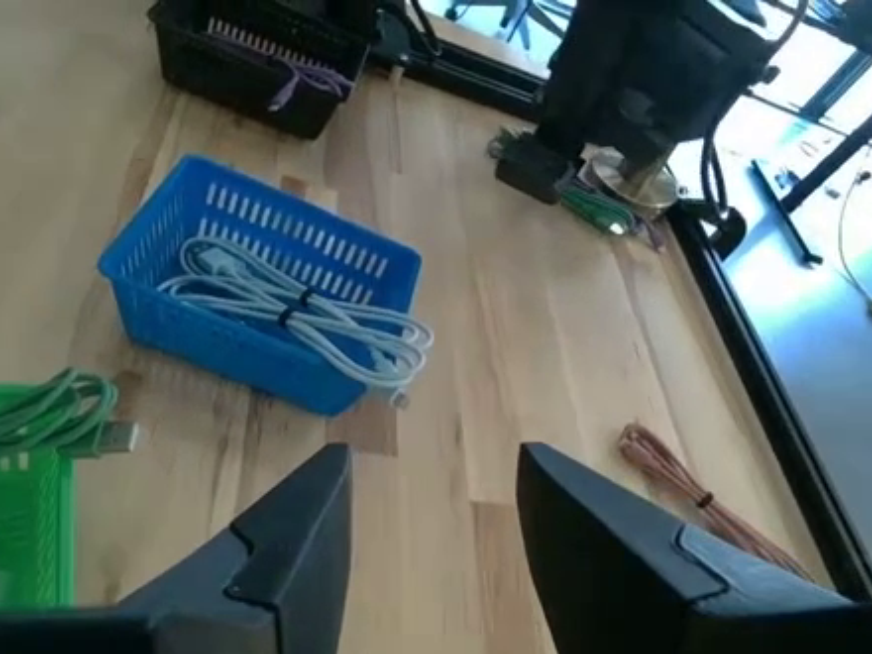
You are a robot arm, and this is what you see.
1. Say how far the tool tip is from the blue basket at column 256, row 298.
Approximately 27.3 centimetres.
